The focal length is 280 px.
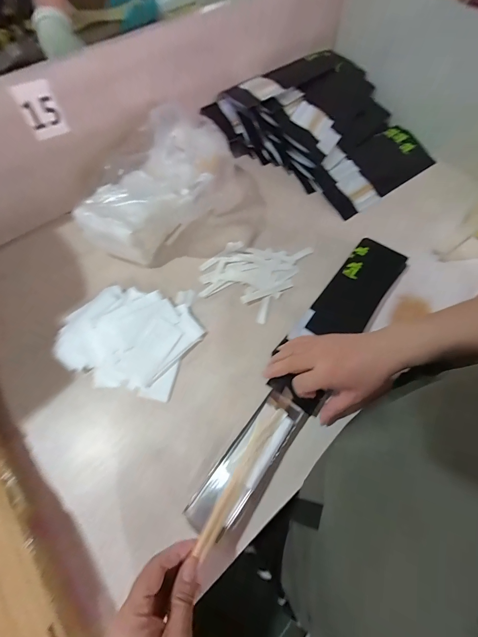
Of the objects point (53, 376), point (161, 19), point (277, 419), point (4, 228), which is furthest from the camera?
point (161, 19)

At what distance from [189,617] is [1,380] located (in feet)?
1.26

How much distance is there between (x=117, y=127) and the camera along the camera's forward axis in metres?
0.52

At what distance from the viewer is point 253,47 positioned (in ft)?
2.47

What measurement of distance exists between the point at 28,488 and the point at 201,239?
471 mm

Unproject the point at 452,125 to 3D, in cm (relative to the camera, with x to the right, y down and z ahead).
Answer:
(55.5, -50.1, 72.8)

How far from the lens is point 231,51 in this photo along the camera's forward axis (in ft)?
2.56

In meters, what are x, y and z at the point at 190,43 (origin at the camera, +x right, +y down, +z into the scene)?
(-0.142, -0.801, 0.815)

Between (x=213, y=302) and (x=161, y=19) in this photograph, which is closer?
(x=213, y=302)

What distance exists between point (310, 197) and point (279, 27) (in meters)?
0.48

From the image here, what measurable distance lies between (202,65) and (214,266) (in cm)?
77.7

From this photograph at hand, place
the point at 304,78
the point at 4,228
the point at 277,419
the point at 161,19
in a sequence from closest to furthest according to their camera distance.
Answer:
the point at 277,419 → the point at 4,228 → the point at 304,78 → the point at 161,19

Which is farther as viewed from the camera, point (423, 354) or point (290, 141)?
point (290, 141)

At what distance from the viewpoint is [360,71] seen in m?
0.63

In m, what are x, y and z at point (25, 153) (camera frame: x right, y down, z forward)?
(-0.331, -0.256, 0.433)

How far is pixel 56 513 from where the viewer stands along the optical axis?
0.34m

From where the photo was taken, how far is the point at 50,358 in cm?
42.4

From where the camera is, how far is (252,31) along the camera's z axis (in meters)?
0.71

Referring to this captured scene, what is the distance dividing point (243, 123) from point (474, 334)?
54.5 cm

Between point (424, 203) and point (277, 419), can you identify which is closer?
point (277, 419)

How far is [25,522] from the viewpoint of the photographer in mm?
310

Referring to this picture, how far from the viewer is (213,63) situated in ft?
2.75

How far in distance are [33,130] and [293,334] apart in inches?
19.56
